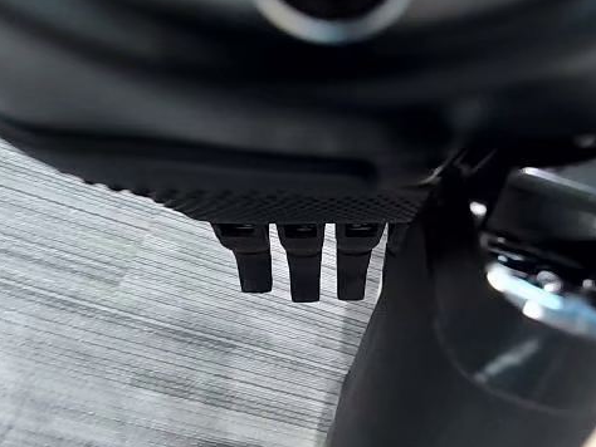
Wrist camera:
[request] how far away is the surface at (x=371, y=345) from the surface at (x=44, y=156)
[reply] Around 6.1cm.
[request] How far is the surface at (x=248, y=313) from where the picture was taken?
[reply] It's roughly 61.4cm from the lens.
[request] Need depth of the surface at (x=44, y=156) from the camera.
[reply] 6.4cm.
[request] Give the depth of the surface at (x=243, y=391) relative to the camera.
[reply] Maybe 57.0cm.
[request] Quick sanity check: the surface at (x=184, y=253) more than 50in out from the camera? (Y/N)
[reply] N
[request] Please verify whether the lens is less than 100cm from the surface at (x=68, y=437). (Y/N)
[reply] Y
